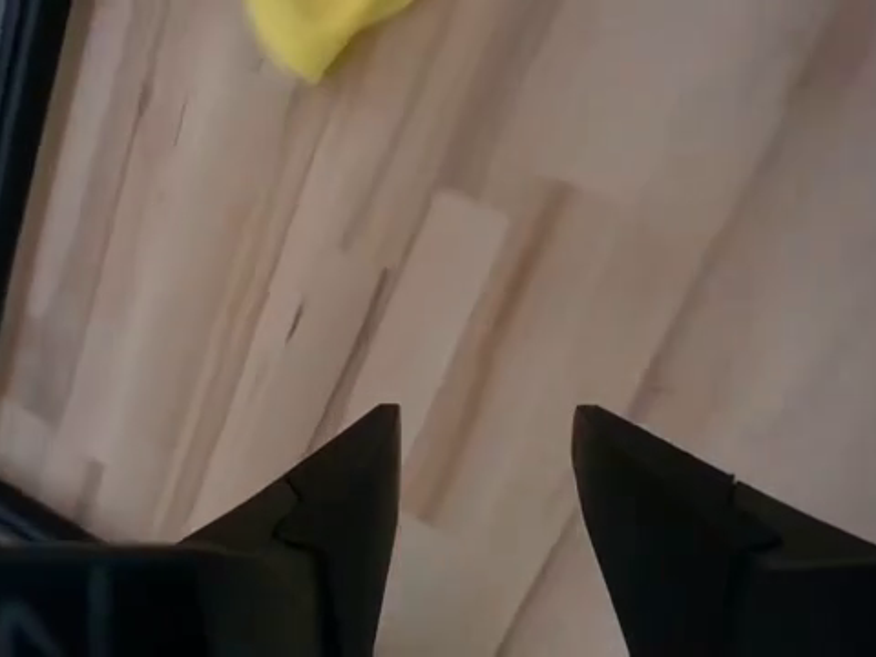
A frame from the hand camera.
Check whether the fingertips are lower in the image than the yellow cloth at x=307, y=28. yes
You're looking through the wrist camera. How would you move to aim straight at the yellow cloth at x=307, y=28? left 2.7in and up 3.7in
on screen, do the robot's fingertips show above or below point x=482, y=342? below
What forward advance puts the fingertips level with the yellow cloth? about 7.8in
